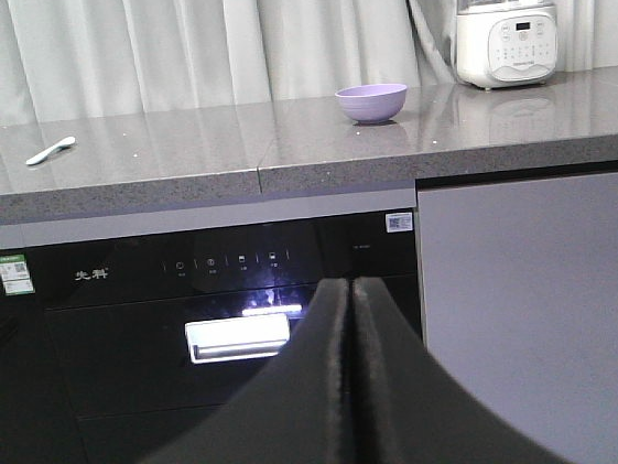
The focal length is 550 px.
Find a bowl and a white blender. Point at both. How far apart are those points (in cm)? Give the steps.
Bowl: pixel (372, 103), depth ≈ 96.9 cm
White blender: pixel (508, 36), depth ≈ 116.9 cm
Offset across the image ≈ 33.7 cm
Depth offset = 116.9 - 96.9 = 20.0 cm
Straight-line distance = √(offset across the image² + depth offset²) = √(33.7² + 20.0²) = 39.2 cm
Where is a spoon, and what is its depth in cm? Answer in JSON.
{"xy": [67, 141], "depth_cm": 108.2}
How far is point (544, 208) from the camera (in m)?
0.834
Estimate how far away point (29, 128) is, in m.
1.340
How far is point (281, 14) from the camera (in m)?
1.381
